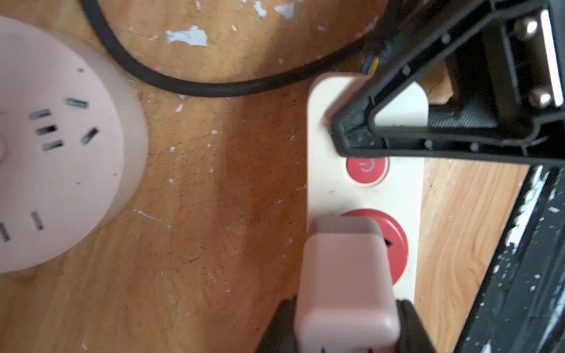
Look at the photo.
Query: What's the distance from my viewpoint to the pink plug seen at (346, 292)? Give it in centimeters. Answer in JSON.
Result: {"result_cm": 8}
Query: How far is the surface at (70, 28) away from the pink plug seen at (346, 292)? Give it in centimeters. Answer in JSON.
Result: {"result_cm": 17}
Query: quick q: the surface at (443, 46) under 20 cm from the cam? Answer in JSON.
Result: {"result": true}
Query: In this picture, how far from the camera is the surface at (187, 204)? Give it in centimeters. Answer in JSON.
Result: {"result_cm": 19}
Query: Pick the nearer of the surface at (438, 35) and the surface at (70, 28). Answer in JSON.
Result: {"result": "surface at (438, 35)"}
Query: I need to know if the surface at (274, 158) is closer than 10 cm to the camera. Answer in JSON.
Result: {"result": false}
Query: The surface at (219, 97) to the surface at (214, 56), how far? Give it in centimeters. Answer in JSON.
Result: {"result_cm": 2}
